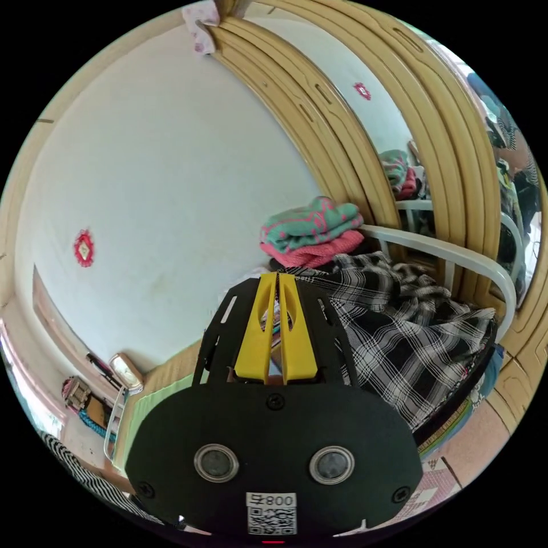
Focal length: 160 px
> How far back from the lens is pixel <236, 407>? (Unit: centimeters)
4.2 cm
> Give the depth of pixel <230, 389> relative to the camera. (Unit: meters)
0.047 m
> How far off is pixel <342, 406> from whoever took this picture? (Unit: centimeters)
4.2 cm
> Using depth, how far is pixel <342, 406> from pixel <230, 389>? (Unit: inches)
1.6 in
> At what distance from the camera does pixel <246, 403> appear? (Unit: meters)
0.043 m
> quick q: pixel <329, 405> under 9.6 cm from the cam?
yep
